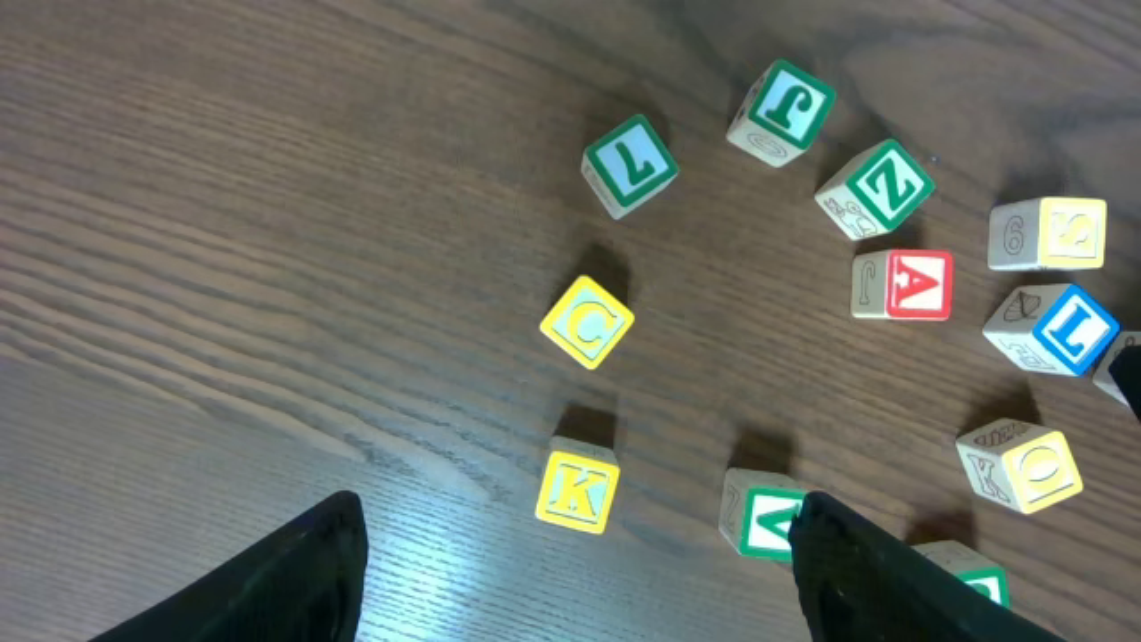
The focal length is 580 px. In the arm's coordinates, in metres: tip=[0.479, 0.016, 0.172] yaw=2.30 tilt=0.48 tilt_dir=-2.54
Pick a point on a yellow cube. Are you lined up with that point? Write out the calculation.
Yellow cube: at (589, 321)
Where the gripper would land: (548, 400)
Offset right in the image ≈ 0.016 m
Offset up in the image ≈ 0.036 m
Image right, in the arm's axes = (cos(yaw), sin(yaw)) = (cos(2.30), sin(2.30)) = (-0.666, 0.746)
Image up, in the arm's axes = (-sin(yaw), cos(yaw)) = (-0.746, -0.666)
Move = offset right * image right + offset up * image up = 0.016 * (-0.666, 0.746) + 0.036 * (-0.746, -0.666) = (-0.038, -0.012) m
New position = tip + move = (0.479, 0.016) + (-0.038, -0.012) = (0.441, 0.004) m
Distance to move = sqrt((-0.038)^2 + (-0.012)^2) = 0.040 m
Lined up (within 0.02 m)? 0.040 >= 0.02, so no
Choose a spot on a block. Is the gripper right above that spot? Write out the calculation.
Block: at (787, 106)
Where the gripper would land: (548, 400)
Offset right in the image ≈ 0.100 m
Offset up in the image ≈ 0.129 m
Image right, in the arm's axes = (cos(yaw), sin(yaw)) = (cos(2.30), sin(2.30)) = (-0.666, 0.746)
Image up, in the arm's axes = (-sin(yaw), cos(yaw)) = (-0.746, -0.666)
Move = offset right * image right + offset up * image up = 0.100 * (-0.666, 0.746) + 0.129 * (-0.746, -0.666) = (-0.163, -0.011) m
New position = tip + move = (0.479, 0.016) + (-0.163, -0.011) = (0.316, 0.005) m
Distance to move = sqrt((-0.163)^2 + (-0.011)^2) = 0.163 m
Lined up (within 0.02 m)? 0.163 >= 0.02, so no
